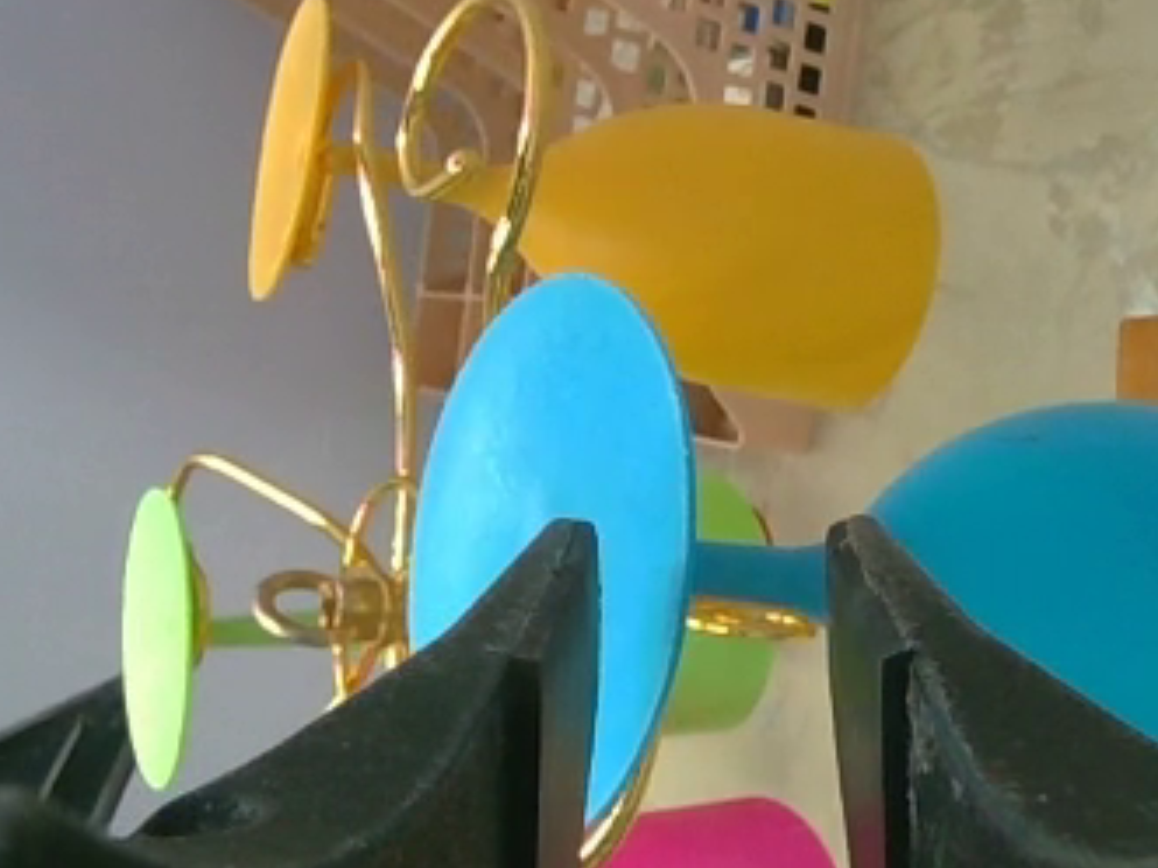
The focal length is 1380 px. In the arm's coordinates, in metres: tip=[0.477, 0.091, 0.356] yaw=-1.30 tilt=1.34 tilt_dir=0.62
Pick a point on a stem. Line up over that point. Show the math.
Stem: at (764, 572)
Where the gripper would land: right of the image
Offset right in the image ≈ -0.036 m
Offset up in the image ≈ 0.003 m
Image right, in the arm's axes = (cos(yaw), sin(yaw)) = (cos(-1.30), sin(-1.30)) = (0.267, -0.964)
Image up, in the arm's axes = (-sin(yaw), cos(yaw)) = (0.964, 0.267)
Move = offset right × image right + offset up × image up = -0.036 × (0.267, -0.964) + 0.003 × (0.964, 0.267) = (-0.007, 0.036) m
Goal = tip + move = (0.477, 0.091) + (-0.007, 0.036) = (0.470, 0.127) m
Distance to move = √((-0.007)² + 0.036²) = 0.037 m
Lined up before the move (within 0.02 m)? 0.037 ≥ 0.02, so no
